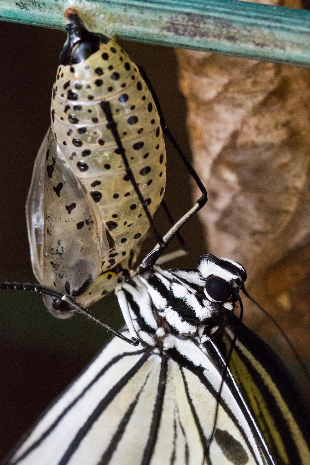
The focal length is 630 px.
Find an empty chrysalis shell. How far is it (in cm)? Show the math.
Pixel: (93, 172)
Edge pixels: (70, 314), (107, 39)
Size in the image = √((107 − 70)² + (314 − 39)²) = 277 px
True size ≈ 2.7 cm
Depth = focal length × true size / size in the image = 630 × 2.7 / 277 = 6.1 cm
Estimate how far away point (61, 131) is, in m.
0.059
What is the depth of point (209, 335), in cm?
7.0
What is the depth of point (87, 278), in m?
0.066
